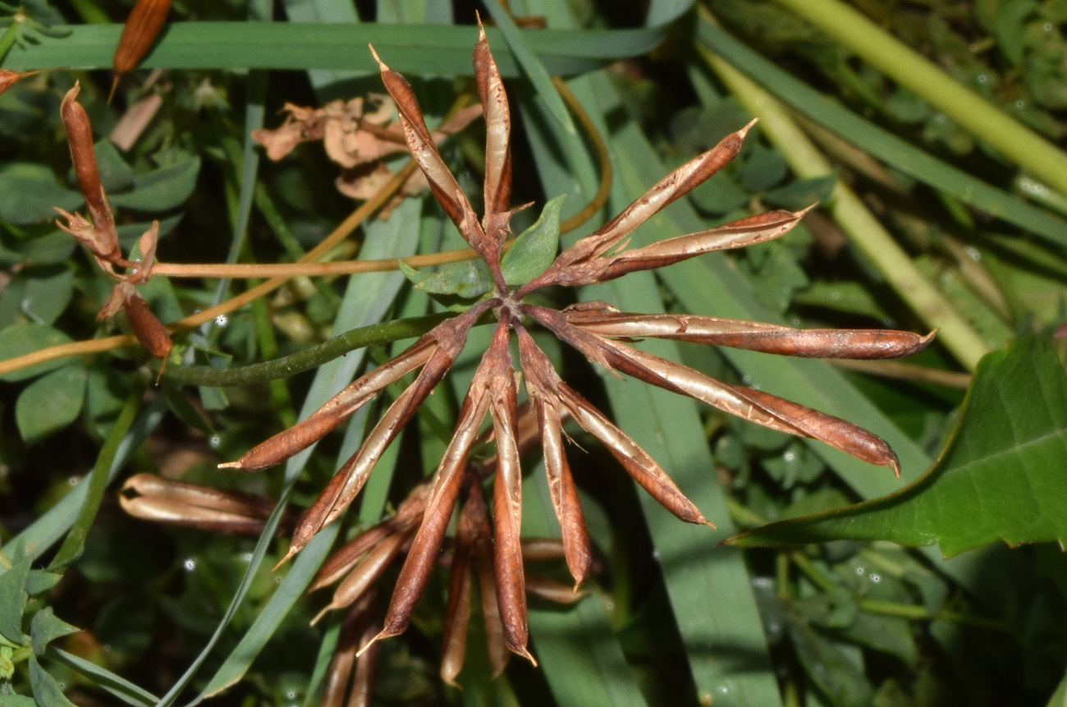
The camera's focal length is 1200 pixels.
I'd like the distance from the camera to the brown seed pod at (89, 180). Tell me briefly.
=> The depth is 8.9 cm.
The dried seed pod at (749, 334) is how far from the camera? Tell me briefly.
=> It's about 8.3 cm away.
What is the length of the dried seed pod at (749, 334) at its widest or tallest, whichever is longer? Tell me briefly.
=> 2.5 cm end to end.
